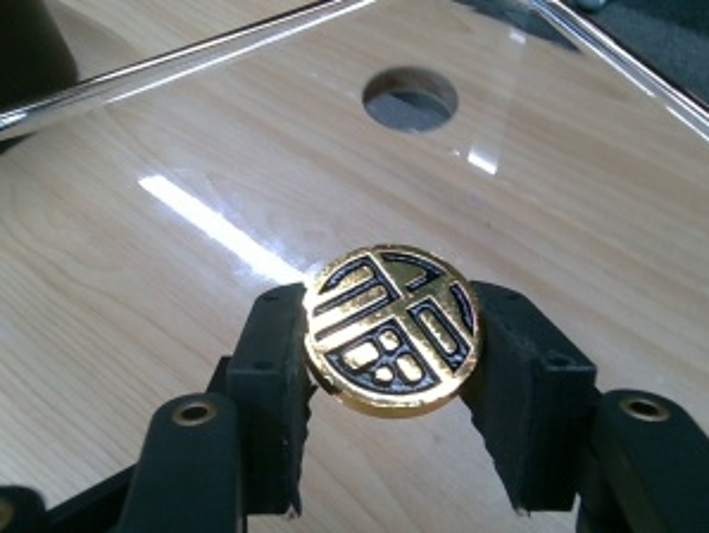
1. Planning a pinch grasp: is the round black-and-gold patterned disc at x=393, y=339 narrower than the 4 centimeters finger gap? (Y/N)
Y
